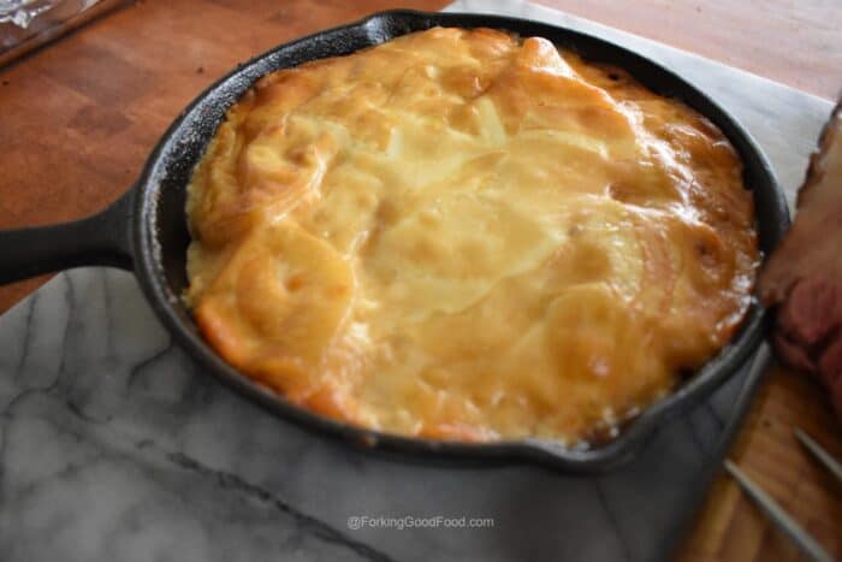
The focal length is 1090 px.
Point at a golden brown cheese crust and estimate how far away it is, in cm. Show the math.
Position in the image: (467, 240)
Opposite edges: (193, 225), (755, 249)
Size in the image = √((755 − 193)² + (249 − 225)²) = 563 px
Real size ≈ 21.9 cm
Depth = focal length × real size / size in the image = 1090 × 21.9 / 563 = 42.4 cm
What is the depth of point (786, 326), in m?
0.390
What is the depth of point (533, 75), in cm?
48.3
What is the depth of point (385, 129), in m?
0.469
